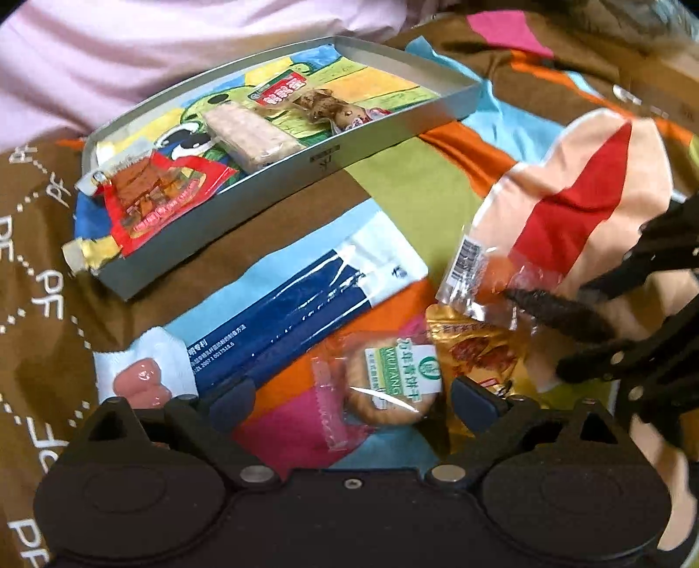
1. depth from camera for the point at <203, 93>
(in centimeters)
30.1 centimeters or so.
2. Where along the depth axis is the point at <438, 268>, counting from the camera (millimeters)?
It's 197 millimeters away.
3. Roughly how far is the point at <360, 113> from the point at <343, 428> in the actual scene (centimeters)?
About 22.2 centimeters, straight-line.
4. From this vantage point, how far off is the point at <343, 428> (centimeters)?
About 14.9 centimeters from the camera.
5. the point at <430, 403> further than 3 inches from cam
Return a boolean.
true
